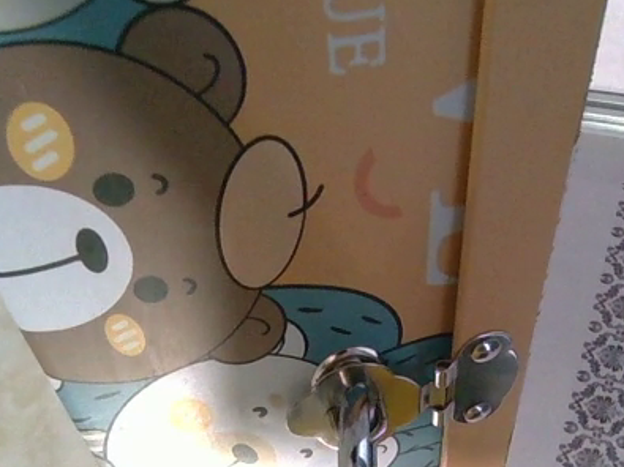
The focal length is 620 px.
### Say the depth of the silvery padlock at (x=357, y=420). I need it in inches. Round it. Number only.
4

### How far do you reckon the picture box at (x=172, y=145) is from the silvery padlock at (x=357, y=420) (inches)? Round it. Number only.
2

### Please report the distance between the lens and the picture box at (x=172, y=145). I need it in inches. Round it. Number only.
3

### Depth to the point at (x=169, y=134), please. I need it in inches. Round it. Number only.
3

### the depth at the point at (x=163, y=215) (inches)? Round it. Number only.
3

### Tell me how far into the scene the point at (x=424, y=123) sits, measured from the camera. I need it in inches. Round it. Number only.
3

